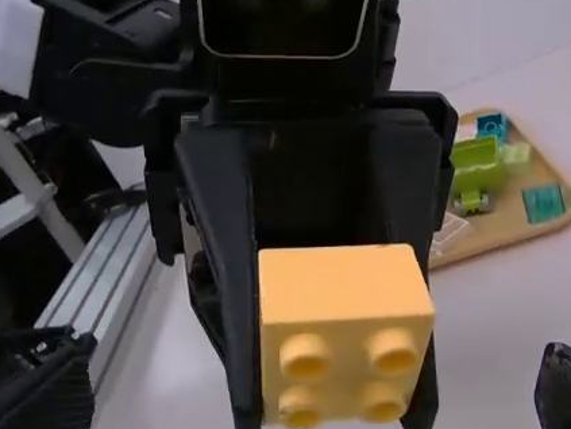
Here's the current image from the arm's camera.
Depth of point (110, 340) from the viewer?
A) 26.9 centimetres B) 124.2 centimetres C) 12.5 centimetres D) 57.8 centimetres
D) 57.8 centimetres
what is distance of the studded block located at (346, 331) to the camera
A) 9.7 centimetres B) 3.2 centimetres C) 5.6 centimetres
A) 9.7 centimetres
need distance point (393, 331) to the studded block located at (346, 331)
0.9 centimetres.
